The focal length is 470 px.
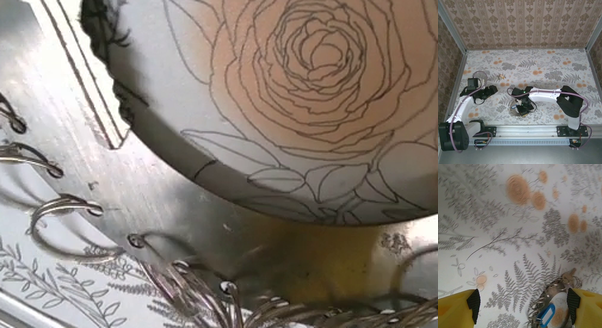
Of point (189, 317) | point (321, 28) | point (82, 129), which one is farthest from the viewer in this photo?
point (189, 317)

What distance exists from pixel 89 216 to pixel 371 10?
0.08 m

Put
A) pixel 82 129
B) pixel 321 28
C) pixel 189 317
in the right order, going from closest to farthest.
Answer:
1. pixel 321 28
2. pixel 82 129
3. pixel 189 317

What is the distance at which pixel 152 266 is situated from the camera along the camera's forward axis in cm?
11.4

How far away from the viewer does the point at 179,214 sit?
101mm

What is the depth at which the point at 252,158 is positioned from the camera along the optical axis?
0.09 meters

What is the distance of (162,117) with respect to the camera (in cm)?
9.1

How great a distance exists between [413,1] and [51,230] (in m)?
0.10

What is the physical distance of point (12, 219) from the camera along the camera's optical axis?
0.12m

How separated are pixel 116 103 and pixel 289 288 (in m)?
0.05

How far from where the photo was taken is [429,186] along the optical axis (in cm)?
8.0

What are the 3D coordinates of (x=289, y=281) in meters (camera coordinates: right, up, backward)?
(0.016, -0.026, -0.101)

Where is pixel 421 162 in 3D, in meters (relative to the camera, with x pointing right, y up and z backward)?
(0.035, 0.000, -0.078)

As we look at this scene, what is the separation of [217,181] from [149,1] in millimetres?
36

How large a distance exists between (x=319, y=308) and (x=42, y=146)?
0.07 meters

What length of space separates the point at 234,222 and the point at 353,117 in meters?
0.03

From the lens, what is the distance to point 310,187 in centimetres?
8.8

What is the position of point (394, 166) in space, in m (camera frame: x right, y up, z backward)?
(0.031, 0.000, -0.081)

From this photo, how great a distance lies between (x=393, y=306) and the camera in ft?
0.31

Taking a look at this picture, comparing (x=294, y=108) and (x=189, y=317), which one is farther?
(x=189, y=317)

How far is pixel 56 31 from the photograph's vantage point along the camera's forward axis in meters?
0.09

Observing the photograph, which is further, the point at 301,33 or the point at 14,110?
the point at 14,110

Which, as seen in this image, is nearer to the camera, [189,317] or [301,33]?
[301,33]
